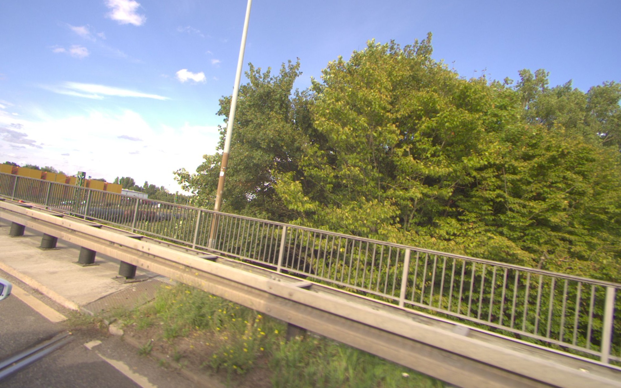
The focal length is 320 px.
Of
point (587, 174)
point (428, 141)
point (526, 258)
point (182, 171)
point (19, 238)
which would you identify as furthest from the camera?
point (182, 171)

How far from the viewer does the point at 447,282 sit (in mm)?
8991

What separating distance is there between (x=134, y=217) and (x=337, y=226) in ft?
18.7

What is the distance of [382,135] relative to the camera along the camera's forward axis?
8047 mm

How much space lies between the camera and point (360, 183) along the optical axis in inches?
374

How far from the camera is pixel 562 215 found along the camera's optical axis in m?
9.19

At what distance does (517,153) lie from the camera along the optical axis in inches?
371

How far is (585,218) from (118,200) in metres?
15.0

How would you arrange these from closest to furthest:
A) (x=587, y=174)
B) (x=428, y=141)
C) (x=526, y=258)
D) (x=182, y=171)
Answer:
(x=526, y=258) → (x=428, y=141) → (x=587, y=174) → (x=182, y=171)

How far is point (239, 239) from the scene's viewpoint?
723cm

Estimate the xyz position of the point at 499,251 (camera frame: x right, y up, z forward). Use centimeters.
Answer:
(481, -120, 819)

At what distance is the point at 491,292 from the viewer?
8.80 metres

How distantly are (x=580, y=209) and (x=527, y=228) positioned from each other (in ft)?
8.23

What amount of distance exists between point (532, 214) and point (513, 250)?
13.0 ft

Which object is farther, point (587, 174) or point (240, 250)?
point (587, 174)

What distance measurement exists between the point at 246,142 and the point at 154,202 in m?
2.97

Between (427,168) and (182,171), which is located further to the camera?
(182,171)

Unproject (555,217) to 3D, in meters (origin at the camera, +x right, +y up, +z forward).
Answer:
(6.46, -0.38, 8.46)

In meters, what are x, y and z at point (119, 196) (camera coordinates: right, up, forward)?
(-5.67, 0.19, 9.39)

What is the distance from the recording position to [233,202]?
10868mm

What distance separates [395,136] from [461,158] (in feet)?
12.0

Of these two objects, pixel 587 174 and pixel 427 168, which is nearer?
pixel 427 168

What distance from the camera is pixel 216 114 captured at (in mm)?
12001
